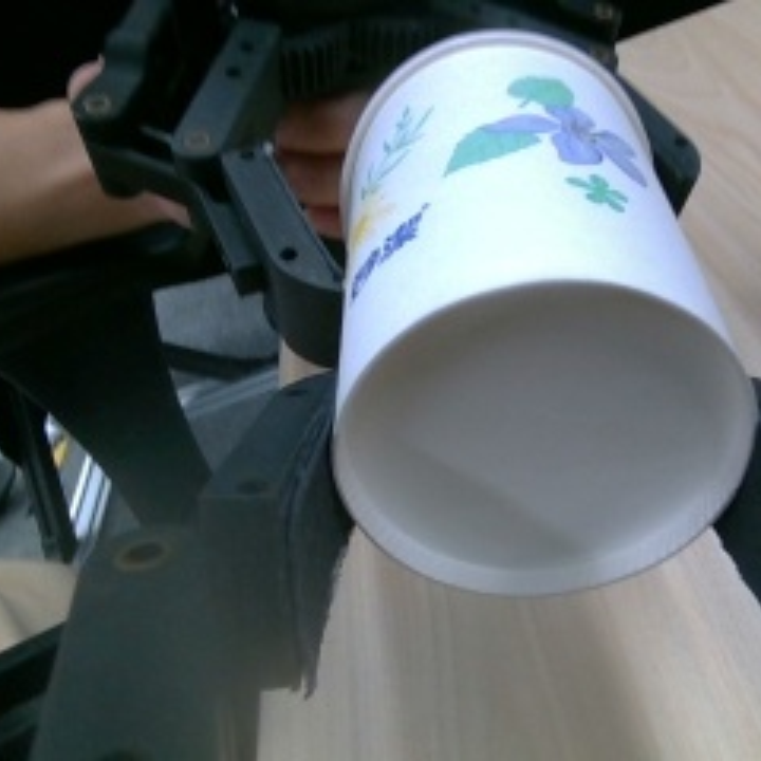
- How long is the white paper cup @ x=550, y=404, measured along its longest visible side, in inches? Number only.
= 3.1
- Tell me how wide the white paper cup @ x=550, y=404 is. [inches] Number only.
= 1.7
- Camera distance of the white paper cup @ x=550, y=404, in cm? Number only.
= 7.4
